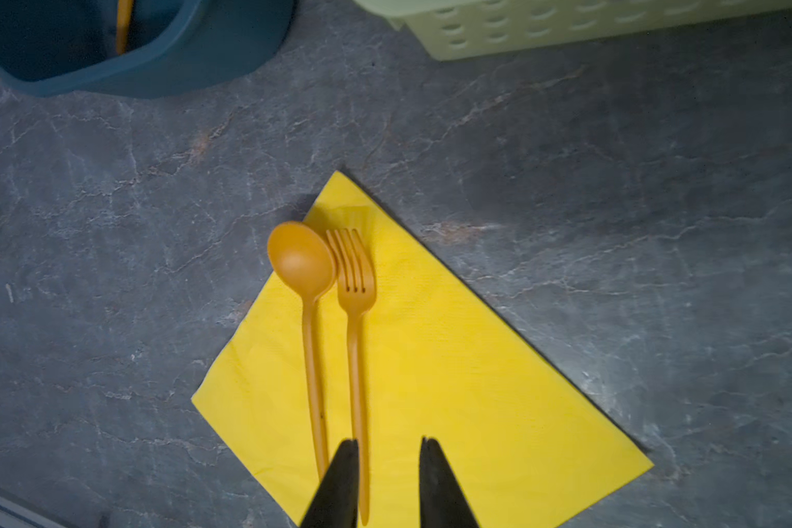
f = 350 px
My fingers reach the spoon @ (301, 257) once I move four centimetres to the left, zero centimetres up and eleven centimetres forward.
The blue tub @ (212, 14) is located sixteen centimetres from the end effector's fingertips.
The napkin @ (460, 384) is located ten centimetres from the end effector's fingertips.
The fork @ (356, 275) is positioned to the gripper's left.
